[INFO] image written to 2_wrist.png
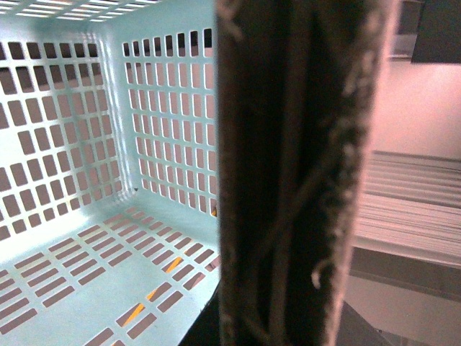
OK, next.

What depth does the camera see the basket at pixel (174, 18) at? approximately 24.0 centimeters
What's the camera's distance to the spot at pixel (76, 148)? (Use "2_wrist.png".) approximately 30.0 centimeters
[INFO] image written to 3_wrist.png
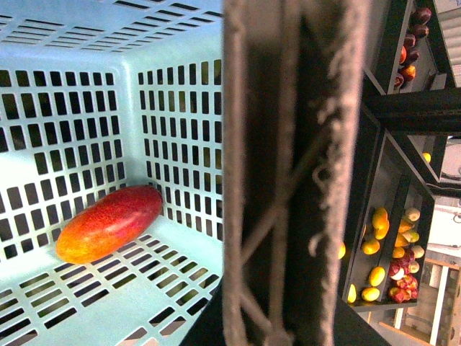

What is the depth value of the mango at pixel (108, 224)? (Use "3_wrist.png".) approximately 27.2 centimeters
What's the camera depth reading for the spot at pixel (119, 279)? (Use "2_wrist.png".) approximately 25.9 centimeters
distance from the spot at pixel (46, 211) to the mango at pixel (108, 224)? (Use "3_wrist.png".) approximately 6.9 centimeters
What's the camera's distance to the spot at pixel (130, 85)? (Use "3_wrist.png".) approximately 31.0 centimeters
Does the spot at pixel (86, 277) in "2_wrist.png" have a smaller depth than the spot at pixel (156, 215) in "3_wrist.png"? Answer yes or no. yes
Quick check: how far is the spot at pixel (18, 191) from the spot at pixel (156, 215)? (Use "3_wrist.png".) approximately 12.8 centimeters
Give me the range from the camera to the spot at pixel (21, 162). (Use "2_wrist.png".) approximately 26.6 centimeters
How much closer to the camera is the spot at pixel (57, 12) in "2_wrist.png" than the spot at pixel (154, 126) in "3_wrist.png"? 8.1 centimeters
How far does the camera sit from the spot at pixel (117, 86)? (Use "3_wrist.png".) approximately 30.5 centimeters
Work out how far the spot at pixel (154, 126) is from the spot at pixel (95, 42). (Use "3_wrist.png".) approximately 9.6 centimeters
